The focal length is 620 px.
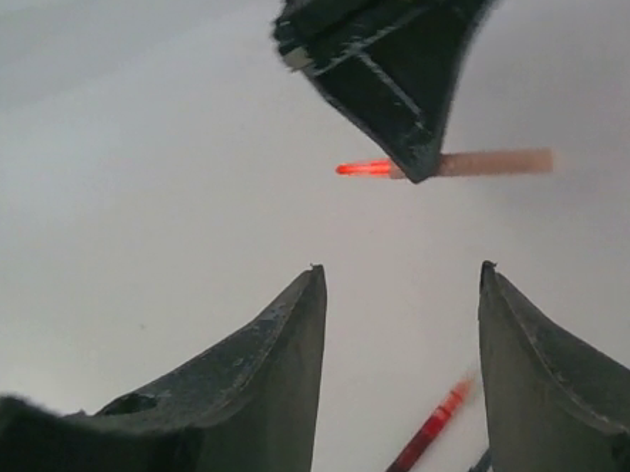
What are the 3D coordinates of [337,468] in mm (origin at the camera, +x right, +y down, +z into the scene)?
(14, 124, 333)

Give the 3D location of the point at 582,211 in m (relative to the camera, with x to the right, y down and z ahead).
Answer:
(0.184, -0.017, 0.399)

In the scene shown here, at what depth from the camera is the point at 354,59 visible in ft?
0.77

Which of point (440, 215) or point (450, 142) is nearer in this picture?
point (440, 215)

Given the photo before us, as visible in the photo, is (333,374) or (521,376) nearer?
(521,376)

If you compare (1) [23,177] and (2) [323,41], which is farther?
(1) [23,177]

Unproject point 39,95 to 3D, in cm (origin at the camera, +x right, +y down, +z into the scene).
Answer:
(-19.3, -10.0, 46.6)

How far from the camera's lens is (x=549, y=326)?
0.10 meters

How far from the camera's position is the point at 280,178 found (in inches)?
16.66

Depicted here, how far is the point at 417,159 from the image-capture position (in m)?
0.27

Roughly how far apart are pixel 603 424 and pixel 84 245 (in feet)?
1.26

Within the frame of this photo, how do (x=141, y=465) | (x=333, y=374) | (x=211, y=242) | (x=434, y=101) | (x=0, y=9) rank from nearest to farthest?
(x=141, y=465) < (x=434, y=101) < (x=333, y=374) < (x=211, y=242) < (x=0, y=9)

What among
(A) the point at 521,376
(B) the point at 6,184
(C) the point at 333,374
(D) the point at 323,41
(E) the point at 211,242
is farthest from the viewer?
(B) the point at 6,184

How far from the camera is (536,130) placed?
0.43 metres

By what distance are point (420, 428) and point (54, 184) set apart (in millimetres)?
282

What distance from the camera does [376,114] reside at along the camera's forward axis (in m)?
0.26

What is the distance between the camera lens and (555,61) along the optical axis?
465 millimetres

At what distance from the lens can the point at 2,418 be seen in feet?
0.12

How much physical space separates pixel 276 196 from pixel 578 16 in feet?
1.00

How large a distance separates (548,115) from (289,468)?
1.332 feet

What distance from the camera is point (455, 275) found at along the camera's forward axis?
382mm

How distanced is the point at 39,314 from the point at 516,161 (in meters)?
0.29

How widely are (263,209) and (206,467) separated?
1.167 feet
